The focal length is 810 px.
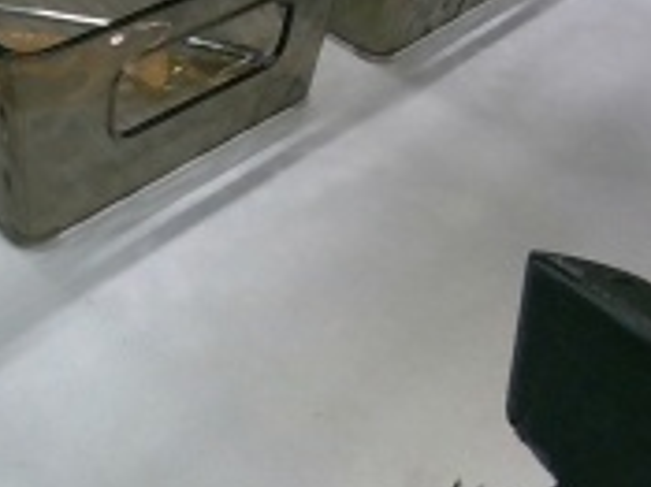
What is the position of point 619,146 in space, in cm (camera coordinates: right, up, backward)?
(12.0, 4.1, -37.1)

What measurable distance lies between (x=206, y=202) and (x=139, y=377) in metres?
0.080

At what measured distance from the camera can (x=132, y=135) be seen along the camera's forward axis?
0.259 meters

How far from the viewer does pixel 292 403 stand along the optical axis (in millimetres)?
240

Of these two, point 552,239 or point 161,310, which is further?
point 552,239

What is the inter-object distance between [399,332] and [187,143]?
10.0 centimetres

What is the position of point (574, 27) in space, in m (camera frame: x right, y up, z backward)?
(0.121, 0.109, -0.439)

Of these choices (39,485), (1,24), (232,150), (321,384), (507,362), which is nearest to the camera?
(39,485)

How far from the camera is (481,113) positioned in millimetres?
367

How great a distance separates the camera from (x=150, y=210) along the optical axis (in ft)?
0.921

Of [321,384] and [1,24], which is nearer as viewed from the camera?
[321,384]

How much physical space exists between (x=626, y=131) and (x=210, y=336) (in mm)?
223

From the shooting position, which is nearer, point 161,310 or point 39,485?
point 39,485

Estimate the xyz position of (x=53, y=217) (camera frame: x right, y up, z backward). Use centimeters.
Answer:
(-8.9, 0.9, -25.3)

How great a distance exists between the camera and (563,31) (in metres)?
0.434

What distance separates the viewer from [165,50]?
9.82 inches

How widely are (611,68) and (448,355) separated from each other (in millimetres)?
212

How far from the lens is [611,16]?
45.5 centimetres

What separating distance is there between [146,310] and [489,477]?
0.111 m

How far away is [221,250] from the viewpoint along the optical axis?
0.905 ft

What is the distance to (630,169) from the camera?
0.361 metres

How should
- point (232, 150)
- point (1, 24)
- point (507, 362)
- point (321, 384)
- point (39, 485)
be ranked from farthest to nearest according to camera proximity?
point (1, 24) > point (232, 150) > point (507, 362) > point (321, 384) > point (39, 485)

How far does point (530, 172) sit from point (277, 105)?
0.104 metres
